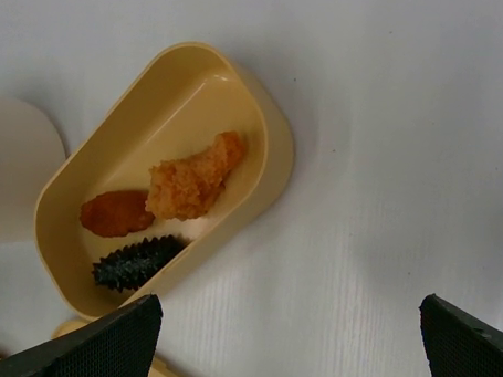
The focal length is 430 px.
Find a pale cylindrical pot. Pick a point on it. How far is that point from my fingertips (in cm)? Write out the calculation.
Where the fingertips would meet: at (287, 304), depth: about 14.9 cm
Pale cylindrical pot: at (22, 139), depth: about 30.1 cm
Forward = object depth - fingertip depth = 30.1 - 14.9 = 15.2 cm
Right of the fingertips: about -19.0 cm
Down from the fingertips: about -9.5 cm
Distance = sqrt(forward^2 + right^2 + down^2) = sqrt(15.2^2 + (-19.0)^2 + (-9.5)^2) = 26.1 cm
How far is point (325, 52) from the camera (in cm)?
25.1
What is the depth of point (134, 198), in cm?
29.4
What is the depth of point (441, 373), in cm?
12.9
